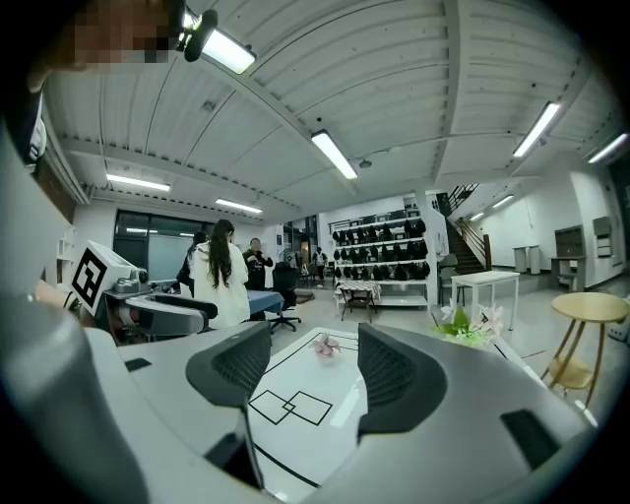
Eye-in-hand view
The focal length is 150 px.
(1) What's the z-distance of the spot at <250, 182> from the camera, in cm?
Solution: 297.5 centimetres
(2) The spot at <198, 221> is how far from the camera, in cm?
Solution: 397.2 centimetres
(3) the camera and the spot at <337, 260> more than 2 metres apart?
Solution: yes
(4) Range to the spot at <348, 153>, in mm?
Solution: 2247 millimetres
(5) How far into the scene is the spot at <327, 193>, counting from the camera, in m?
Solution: 3.819 metres
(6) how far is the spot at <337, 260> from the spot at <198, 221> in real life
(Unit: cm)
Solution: 438.0 centimetres
